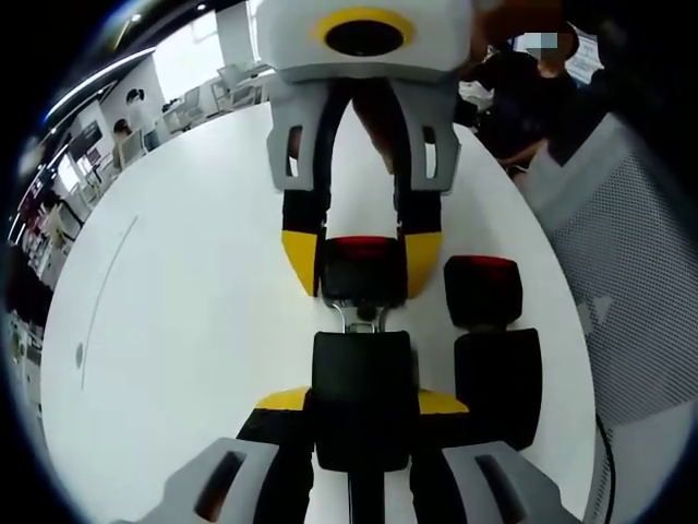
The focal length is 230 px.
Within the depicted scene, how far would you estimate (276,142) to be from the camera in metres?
0.105

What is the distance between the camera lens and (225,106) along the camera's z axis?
251.7 centimetres

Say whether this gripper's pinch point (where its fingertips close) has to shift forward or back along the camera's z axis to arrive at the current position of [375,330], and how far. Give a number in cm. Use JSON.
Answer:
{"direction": "forward", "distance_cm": 2.8}

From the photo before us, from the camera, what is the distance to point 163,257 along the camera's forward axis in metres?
0.192

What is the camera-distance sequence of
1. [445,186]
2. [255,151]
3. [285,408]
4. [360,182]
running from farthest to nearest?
[255,151], [360,182], [445,186], [285,408]

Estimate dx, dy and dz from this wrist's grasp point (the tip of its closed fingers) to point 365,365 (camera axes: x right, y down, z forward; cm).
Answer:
(0.0, -1.8, -1.4)

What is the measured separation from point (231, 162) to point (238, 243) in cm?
18.7

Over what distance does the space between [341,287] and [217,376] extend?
0.369ft

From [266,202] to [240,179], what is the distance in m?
0.078

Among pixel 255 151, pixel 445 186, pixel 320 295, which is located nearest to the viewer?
pixel 445 186

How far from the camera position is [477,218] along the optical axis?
19.7cm

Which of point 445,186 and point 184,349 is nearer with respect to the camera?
point 445,186

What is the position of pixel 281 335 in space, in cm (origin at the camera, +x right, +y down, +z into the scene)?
(-5.3, 4.0, 14.8)

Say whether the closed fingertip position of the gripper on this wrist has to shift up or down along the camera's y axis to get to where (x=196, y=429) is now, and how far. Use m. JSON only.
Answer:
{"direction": "down", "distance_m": 0.053}

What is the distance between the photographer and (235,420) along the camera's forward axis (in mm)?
117

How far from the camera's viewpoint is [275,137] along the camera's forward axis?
10.3 centimetres

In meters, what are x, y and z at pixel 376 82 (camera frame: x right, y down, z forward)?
(0.010, -0.108, 0.094)

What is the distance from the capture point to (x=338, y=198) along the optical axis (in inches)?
8.47

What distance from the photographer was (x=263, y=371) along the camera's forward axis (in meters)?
0.136

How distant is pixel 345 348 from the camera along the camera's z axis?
107 mm

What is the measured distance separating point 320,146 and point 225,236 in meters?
0.146

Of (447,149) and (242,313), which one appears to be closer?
(447,149)

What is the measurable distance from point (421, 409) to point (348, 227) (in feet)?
0.502

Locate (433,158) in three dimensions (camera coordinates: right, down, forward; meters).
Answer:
(0.092, -0.147, 0.248)

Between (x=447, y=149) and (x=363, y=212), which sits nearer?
(x=447, y=149)

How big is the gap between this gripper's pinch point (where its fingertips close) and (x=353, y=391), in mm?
22

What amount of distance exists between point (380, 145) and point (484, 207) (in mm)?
137
